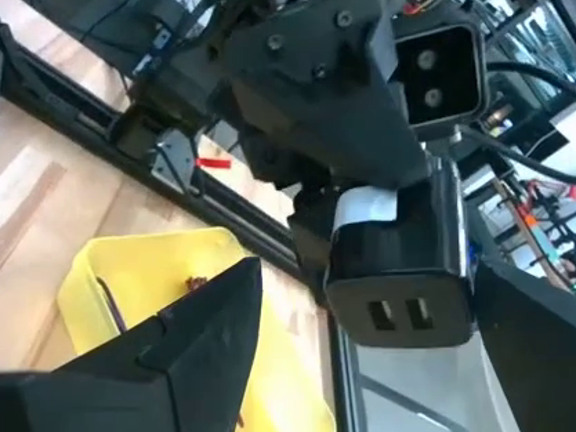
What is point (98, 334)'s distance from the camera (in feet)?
1.234

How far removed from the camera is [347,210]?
11.0 centimetres

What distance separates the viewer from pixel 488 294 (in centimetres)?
9.5

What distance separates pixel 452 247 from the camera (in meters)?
0.093

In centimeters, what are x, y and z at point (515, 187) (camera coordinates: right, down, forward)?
(202.1, -25.7, 380.0)

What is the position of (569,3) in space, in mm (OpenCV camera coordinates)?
(2448, -1852, 3614)

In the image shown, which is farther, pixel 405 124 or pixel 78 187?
pixel 78 187

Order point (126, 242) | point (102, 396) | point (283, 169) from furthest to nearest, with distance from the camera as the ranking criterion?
1. point (126, 242)
2. point (283, 169)
3. point (102, 396)

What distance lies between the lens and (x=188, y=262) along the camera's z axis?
0.527 m

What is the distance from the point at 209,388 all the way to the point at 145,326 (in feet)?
0.046

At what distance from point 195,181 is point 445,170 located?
533mm

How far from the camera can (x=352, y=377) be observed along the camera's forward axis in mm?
624

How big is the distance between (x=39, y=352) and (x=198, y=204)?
0.868 feet

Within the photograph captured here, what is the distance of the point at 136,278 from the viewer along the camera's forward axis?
479mm

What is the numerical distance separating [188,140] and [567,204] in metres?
3.971

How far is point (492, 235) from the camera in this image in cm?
382.0

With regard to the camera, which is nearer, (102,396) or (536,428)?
(102,396)

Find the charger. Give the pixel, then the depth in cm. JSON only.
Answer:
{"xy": [399, 290], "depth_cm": 9.5}
